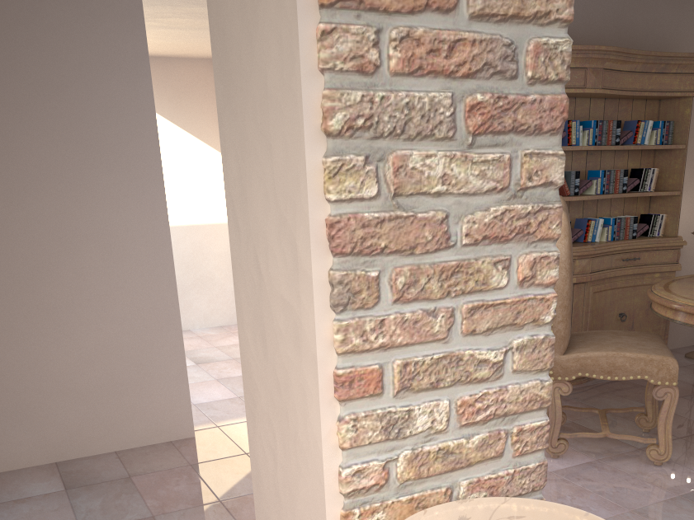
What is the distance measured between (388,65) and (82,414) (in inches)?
126

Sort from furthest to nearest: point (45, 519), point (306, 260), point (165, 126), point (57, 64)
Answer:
1. point (165, 126)
2. point (57, 64)
3. point (45, 519)
4. point (306, 260)

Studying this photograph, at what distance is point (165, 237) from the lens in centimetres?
393

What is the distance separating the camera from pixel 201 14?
4.98 metres

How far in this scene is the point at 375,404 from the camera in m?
1.17

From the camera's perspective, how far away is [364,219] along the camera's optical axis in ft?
3.69

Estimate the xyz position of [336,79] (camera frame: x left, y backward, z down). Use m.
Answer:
(0.01, -1.10, -0.23)

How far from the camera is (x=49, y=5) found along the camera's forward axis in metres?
3.66

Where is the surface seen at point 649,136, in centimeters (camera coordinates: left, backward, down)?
(-193, -500, -77)

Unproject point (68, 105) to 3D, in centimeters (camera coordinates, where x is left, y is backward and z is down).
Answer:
(124, -371, -66)

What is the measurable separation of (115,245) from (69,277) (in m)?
0.27

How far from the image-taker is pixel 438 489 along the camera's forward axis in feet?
4.05

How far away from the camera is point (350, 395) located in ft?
3.74

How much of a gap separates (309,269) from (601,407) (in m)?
3.63

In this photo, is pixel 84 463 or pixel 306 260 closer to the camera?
pixel 306 260

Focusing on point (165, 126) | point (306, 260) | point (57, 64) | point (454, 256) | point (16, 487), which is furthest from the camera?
point (165, 126)

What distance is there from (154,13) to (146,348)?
82.8 inches

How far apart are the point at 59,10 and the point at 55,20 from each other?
45 mm

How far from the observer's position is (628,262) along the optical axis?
4.97 metres

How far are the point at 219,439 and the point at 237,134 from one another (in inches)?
116

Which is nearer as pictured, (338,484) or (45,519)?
(338,484)

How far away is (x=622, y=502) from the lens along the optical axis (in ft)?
9.83

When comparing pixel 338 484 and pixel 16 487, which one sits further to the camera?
pixel 16 487
